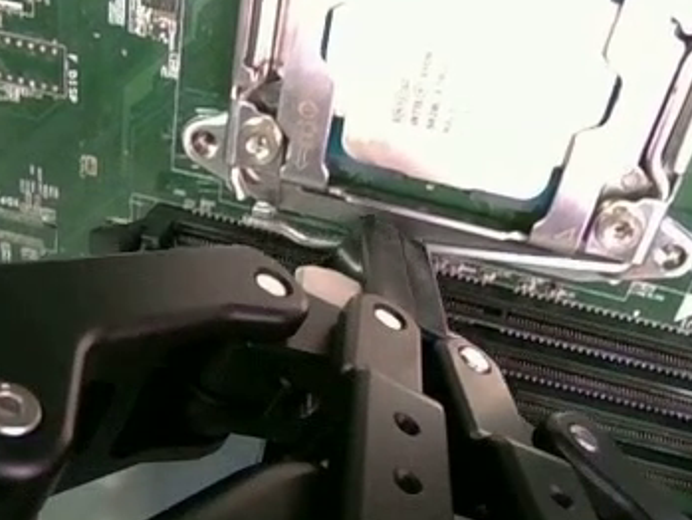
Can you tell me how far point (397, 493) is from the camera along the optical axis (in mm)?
81

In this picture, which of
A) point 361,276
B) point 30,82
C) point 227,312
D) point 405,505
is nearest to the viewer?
point 405,505

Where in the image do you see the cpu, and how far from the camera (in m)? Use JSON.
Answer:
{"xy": [476, 52], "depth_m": 0.137}

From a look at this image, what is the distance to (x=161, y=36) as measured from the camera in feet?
0.503

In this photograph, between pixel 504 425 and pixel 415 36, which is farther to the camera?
pixel 415 36

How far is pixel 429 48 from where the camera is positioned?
0.452 feet

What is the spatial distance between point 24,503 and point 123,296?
0.031m

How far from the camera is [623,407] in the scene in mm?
168

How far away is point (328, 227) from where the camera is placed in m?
0.165

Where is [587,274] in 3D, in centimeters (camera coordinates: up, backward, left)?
(-0.3, -15.8, -4.8)

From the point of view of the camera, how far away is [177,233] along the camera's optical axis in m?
0.167

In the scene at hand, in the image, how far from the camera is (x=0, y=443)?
68 millimetres

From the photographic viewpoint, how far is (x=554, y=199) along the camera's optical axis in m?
0.147

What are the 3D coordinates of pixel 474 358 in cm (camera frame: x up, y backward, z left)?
(-1.6, -12.8, -2.1)

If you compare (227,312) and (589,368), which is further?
(589,368)

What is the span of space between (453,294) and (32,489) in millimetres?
108

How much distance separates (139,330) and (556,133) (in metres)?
0.085
